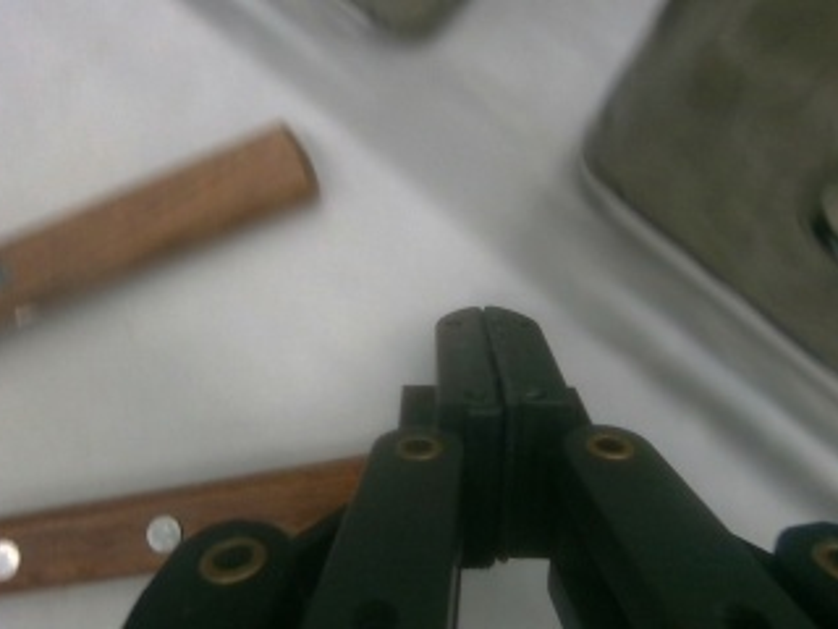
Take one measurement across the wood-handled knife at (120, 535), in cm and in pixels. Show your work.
Real span ≈ 1.3 cm
Edges: (115, 502), (126, 575)
Span in pixels = √((126 - 115)² + (575 - 502)²) = 74 px
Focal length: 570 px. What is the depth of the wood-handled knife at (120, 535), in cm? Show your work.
Depth = focal length · real span / span in pixels = 570 · 1.3 / 74 = 10.0 cm
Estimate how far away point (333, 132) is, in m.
0.123
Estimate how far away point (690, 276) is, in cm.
11.9
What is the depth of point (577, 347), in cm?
11.7
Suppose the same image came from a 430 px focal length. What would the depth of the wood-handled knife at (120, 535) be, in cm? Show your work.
Depth = focal length · real span / span in pixels = 430 · 1.3 / 74 = 7.6 cm
